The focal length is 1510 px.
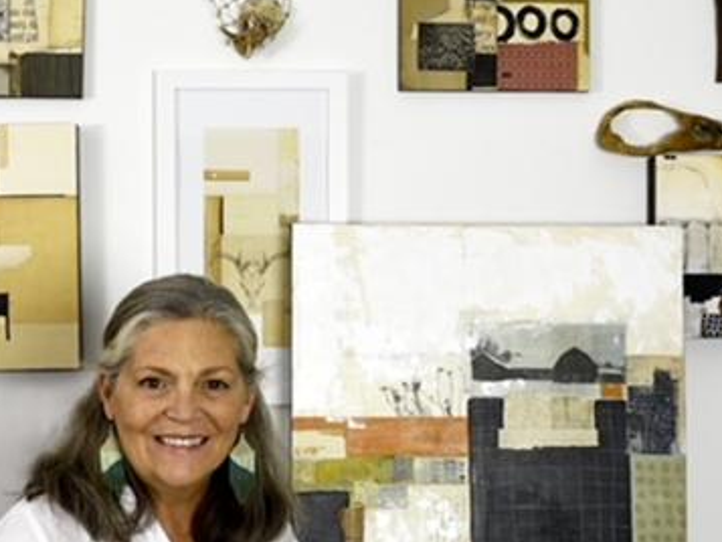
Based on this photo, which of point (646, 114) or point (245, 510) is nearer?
point (245, 510)

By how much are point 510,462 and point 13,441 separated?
2.96 feet

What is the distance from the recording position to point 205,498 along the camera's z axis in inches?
81.8

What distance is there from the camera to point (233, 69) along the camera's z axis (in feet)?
9.00

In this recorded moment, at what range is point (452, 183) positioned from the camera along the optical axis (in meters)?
2.76

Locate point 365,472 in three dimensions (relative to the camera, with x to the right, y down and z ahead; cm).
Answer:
(1, 35, 264)

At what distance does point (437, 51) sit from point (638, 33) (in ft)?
1.22

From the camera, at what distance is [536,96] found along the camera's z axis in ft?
9.11

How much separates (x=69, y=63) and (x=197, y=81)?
0.23 metres

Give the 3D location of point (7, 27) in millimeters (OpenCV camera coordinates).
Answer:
(-633, -434, 2739)

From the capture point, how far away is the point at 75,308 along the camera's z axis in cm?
271

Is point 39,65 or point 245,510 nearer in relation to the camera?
point 245,510

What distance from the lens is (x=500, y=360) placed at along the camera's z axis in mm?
2659

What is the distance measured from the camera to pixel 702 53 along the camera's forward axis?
280 centimetres

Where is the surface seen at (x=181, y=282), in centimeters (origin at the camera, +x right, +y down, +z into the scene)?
(-25, 2, 209)

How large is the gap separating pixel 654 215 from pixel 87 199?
40.3 inches

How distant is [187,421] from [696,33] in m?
1.32

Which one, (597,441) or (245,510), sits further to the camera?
(597,441)

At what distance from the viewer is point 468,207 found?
9.03 feet

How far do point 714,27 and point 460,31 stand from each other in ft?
1.53

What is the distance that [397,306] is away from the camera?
8.72ft
